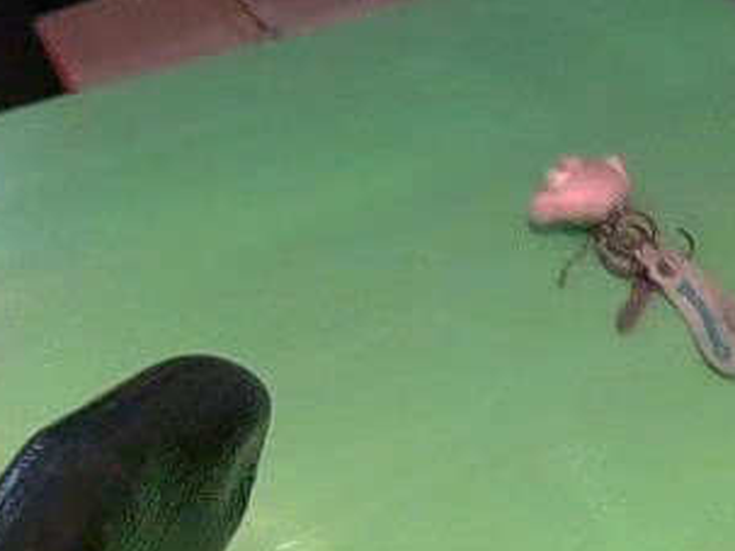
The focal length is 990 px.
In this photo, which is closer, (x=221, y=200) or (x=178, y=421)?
(x=178, y=421)

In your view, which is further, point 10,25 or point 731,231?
point 10,25

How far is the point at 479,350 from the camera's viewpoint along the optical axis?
368mm

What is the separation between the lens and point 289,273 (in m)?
0.418

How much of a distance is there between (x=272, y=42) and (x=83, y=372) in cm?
25.9

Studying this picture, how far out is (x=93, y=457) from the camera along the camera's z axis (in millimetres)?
76

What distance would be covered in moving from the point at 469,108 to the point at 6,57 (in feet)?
1.873

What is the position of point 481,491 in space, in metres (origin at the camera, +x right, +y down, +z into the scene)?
(0.038, 0.071, 0.320)

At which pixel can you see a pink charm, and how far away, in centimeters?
(578, 188), 40.9 centimeters

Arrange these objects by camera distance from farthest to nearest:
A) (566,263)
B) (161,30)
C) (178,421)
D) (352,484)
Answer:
(161,30)
(566,263)
(352,484)
(178,421)

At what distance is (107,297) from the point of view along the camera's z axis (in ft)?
1.381

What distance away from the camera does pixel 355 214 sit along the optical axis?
1.451 feet

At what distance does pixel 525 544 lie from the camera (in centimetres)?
30.2

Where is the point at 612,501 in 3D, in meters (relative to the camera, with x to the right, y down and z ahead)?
(0.080, 0.073, 0.310)

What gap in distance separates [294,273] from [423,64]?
0.572 feet

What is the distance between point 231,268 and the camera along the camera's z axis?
1.396 ft

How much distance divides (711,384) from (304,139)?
24.1 centimetres

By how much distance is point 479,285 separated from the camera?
396 mm
